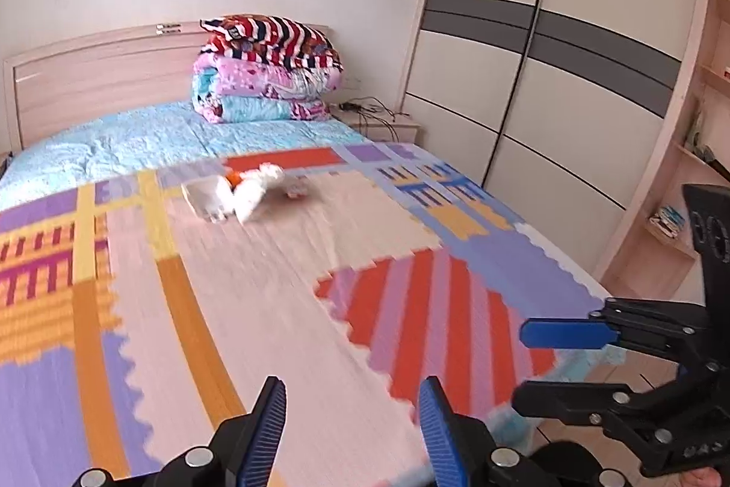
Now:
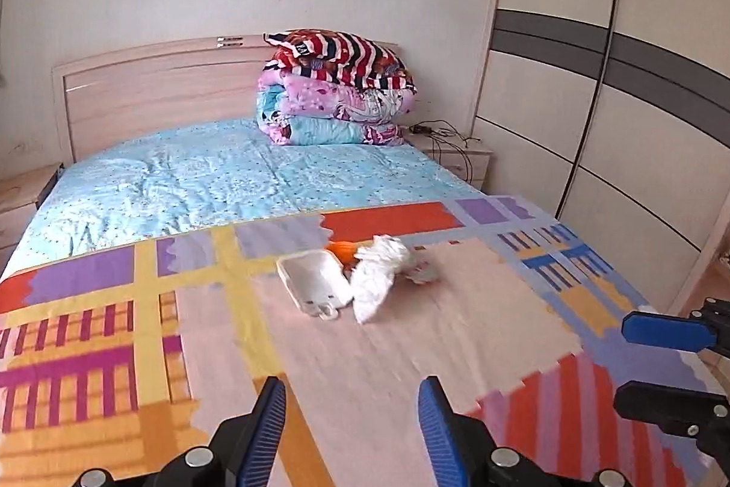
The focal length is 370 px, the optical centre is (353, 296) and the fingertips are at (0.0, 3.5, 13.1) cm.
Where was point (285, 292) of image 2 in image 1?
[187, 206]
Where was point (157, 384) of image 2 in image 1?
[88, 269]
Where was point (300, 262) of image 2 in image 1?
[200, 187]
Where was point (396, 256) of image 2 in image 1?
[272, 174]
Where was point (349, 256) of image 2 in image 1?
[237, 179]
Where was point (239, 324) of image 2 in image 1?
[151, 228]
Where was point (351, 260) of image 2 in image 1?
[237, 181]
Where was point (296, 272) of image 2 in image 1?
[197, 194]
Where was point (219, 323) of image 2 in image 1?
[136, 229]
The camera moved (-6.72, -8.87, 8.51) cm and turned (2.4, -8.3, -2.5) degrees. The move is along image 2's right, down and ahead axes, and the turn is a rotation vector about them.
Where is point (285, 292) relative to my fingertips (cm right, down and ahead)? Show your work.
In image 1: (187, 206)
Lens distortion: too large to triangulate
Estimated depth ≈ 33.0 cm
Right of the camera = (x - centre x) × depth / focal length = (285 - 353) × 33.0 / 370 = -6.1 cm
Down from the camera = (y - centre y) × depth / focal length = (292 - 296) × 33.0 / 370 = -0.4 cm
From the fingertips = (right, down, depth) - fingertips = (-6.1, -0.4, 33.0) - (0.0, 3.5, 13.1) = (-6.1, -3.9, 19.9) cm
If I closed now, would that point be between the fingertips? no
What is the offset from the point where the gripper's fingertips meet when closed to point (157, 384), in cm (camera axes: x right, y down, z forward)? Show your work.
In image 1: (88, 269)
Lens distortion: too large to triangulate
Estimated depth ≈ 23.8 cm
Right of the camera ≈ -14.3 cm
Down from the camera ≈ 6.5 cm
From the fingertips = (right, down, depth) - fingertips = (-14.3, 6.5, 23.8) - (0.0, 3.5, 13.1) = (-14.3, 3.0, 10.7) cm
If I closed now, would that point be between the fingertips? no
